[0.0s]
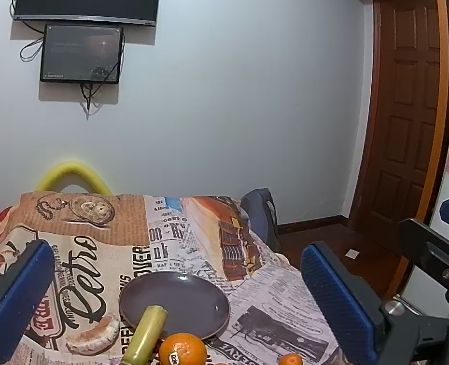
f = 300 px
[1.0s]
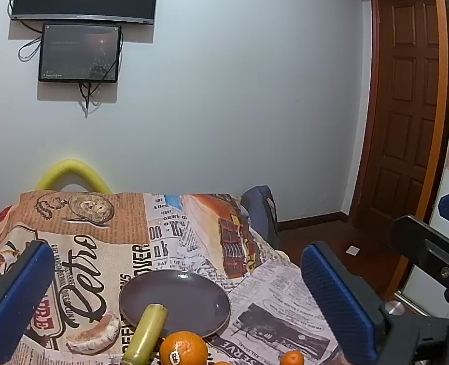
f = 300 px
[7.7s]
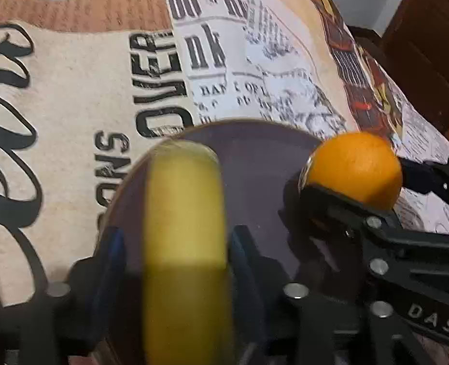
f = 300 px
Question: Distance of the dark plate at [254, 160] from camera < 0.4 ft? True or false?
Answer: false

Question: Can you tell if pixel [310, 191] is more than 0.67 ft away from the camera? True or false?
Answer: false

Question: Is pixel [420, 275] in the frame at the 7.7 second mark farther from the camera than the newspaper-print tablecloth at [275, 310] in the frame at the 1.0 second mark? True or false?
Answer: false

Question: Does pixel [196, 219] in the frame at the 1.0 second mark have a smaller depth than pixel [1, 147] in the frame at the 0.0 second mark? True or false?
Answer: true

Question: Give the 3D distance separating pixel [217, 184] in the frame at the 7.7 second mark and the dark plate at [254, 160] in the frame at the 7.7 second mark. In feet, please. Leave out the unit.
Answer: 0.2

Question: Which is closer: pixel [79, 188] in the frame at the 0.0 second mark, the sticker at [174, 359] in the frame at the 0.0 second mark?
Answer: sticker at [174, 359] in the frame at the 0.0 second mark

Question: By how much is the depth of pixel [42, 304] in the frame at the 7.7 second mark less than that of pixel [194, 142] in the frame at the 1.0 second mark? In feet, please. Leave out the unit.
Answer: 5.2

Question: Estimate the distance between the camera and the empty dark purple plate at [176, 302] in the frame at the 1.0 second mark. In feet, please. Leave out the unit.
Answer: 1.7

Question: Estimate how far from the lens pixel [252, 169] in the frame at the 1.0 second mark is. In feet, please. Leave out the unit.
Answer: 6.2

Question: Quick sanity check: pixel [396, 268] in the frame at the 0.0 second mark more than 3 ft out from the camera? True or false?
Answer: true

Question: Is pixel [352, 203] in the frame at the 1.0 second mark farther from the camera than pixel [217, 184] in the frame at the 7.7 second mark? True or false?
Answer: true

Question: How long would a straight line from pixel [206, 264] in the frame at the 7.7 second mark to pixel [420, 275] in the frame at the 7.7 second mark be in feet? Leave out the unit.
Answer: 0.3

